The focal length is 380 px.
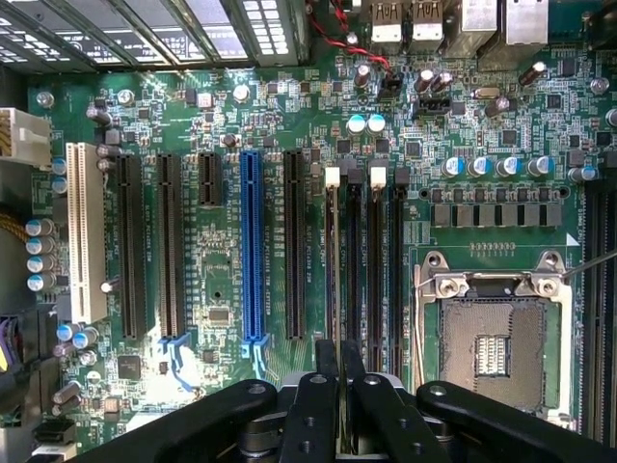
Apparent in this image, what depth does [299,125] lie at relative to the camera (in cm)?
18.5

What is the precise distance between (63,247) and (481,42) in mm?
222

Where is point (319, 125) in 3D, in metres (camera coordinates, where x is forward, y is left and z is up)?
(0.185, -0.006, 0.054)

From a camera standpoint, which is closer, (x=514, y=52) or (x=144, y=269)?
(x=514, y=52)

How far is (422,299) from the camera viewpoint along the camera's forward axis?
18.4cm

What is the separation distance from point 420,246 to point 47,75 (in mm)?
205

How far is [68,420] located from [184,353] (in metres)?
0.072

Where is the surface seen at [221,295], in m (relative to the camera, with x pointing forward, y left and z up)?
(0.191, 0.044, -0.030)

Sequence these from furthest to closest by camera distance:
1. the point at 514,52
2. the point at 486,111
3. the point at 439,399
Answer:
the point at 486,111 > the point at 514,52 > the point at 439,399

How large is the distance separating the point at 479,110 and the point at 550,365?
129mm

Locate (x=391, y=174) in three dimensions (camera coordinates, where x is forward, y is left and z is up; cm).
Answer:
(18.3, -4.1, 3.0)

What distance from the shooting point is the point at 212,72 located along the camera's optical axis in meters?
0.186

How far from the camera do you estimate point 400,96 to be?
182 mm

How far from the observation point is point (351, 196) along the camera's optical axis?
181 mm

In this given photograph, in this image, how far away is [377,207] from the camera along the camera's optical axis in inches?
7.11

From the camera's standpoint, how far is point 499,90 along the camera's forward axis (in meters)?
0.180

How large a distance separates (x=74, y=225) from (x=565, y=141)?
237 millimetres

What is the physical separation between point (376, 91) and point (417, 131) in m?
0.028

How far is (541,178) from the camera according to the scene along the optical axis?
0.181 meters

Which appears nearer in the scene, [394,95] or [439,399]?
[439,399]

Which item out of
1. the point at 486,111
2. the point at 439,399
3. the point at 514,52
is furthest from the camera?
the point at 486,111

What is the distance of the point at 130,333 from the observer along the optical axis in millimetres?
186
